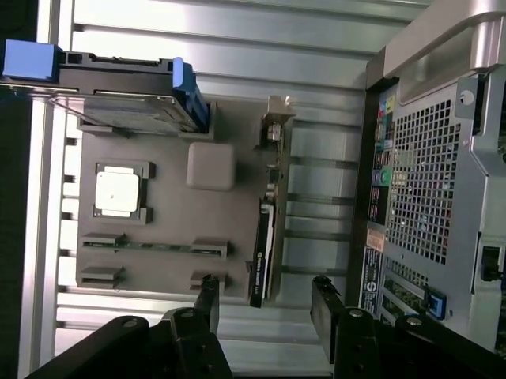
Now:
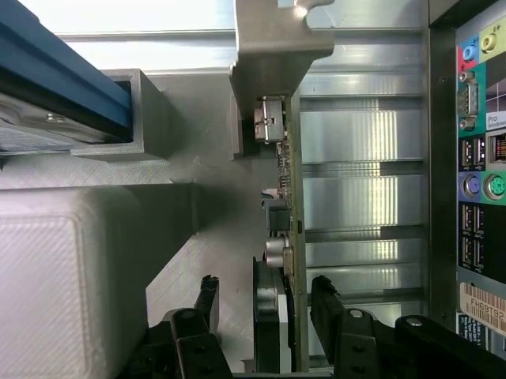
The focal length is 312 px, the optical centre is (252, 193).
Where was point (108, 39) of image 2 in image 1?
hidden
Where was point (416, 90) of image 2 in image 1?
[358, 122]
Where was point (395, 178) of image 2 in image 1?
[341, 170]
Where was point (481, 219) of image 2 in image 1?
[378, 194]
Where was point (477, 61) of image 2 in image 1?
[384, 113]
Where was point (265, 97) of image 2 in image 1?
[274, 122]
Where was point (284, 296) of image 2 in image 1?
[273, 207]
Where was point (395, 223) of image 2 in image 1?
[339, 195]
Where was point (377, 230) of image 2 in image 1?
[328, 199]
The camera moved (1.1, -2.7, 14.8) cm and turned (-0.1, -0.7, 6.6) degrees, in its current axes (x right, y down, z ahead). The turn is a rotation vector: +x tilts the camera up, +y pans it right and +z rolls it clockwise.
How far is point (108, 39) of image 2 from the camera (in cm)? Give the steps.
Same point in image 1: hidden, so can't triangulate
Depth by eye ≈ 18.2 cm
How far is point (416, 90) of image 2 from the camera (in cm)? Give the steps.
Same point in image 1: (358, 122)
Lens distortion: small
Corrected for the turn = (358, 122) rotated by (0.1, 0.7, -6.6) degrees = (353, 109)
Disparity in x = 353 - 416 = -63 px
Pixels from centre = 353 - 252 = 101 px
Depth = (focal length · move right - pixels from centre · move ahead) / disparity = (312 · 1.1 - 101 · 14.8) / (-63) = (343.2 - 1494.8) / (-63) = -1151.6 / (-63) = 18.3 cm
